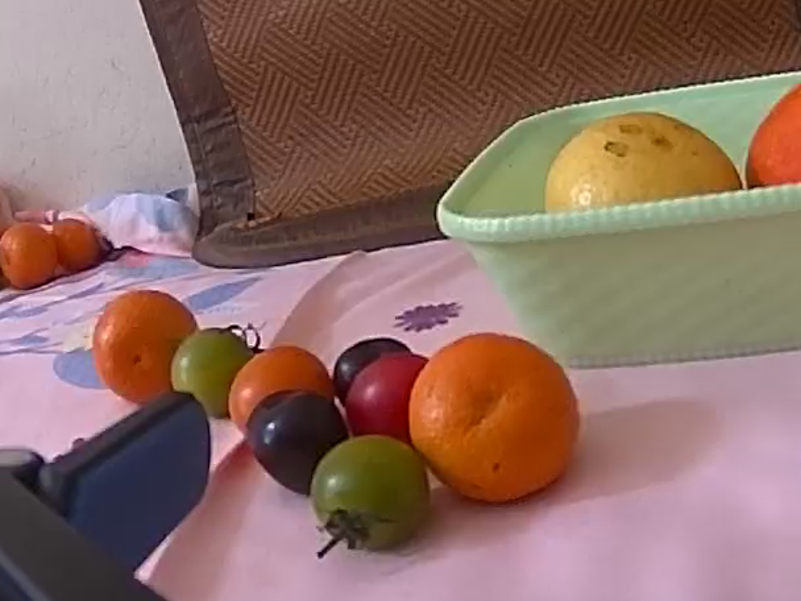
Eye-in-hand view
Turn the picture a quarter turn clockwise: would the yellow fruit located at (640, 161) be below or above the dark plum?
Answer: below
Splitting the picture with one vertical line so the dark plum and the yellow fruit located at (640, 161) land on different sides, which side gets the yellow fruit located at (640, 161): right or left?
Answer: right
